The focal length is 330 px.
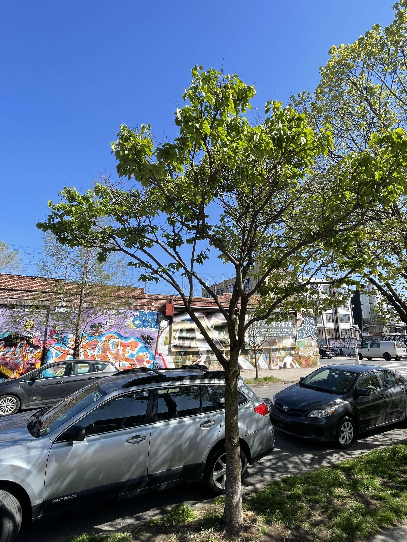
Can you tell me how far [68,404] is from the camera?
446 cm

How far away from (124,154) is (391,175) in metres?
2.90

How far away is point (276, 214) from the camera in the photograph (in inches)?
155

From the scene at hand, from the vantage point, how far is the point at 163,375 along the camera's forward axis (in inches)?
186

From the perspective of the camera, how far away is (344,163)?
200 inches

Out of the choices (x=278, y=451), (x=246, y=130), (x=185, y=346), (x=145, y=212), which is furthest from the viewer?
(x=185, y=346)

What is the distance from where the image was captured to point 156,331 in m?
19.6

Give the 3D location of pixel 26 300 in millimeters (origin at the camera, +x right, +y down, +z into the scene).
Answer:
(-8192, 1361, 15948)

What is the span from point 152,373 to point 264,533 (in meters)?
2.32

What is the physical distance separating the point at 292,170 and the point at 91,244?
9.58ft

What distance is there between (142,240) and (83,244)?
841 millimetres

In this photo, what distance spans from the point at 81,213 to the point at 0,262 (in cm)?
2895

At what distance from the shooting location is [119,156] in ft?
11.8

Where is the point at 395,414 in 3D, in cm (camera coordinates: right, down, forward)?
(458, 342, 772)

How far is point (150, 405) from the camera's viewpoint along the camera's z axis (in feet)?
14.3

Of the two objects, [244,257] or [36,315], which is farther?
[36,315]

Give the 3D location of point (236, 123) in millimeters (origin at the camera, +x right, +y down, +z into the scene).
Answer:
(359, -1578, 3551)

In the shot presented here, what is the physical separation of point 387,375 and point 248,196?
6.57m

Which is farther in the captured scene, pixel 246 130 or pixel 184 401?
pixel 184 401

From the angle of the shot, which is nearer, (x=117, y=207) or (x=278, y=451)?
(x=117, y=207)

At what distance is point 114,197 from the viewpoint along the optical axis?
4.91 m

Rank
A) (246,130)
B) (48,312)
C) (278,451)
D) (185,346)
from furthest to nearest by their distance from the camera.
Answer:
1. (185,346)
2. (48,312)
3. (278,451)
4. (246,130)

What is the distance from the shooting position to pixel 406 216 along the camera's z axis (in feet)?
21.7
